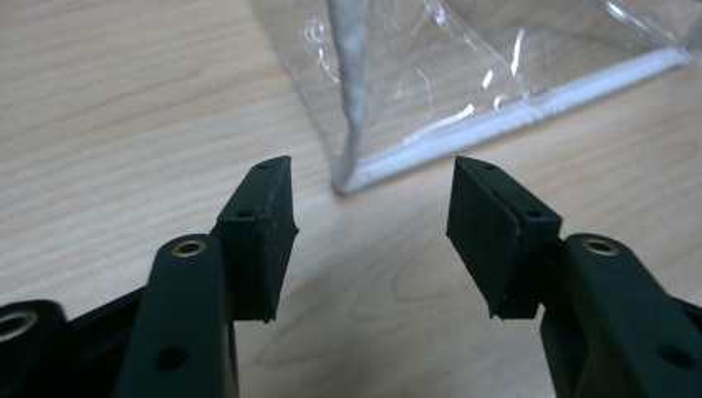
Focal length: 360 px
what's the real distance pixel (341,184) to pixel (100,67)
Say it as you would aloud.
thirteen centimetres

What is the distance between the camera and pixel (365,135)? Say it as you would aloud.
fifteen centimetres

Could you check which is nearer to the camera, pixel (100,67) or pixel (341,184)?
pixel (341,184)

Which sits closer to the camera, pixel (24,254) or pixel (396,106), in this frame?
pixel (24,254)

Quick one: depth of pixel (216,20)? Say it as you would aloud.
eighteen centimetres

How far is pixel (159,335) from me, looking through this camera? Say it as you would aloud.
five centimetres

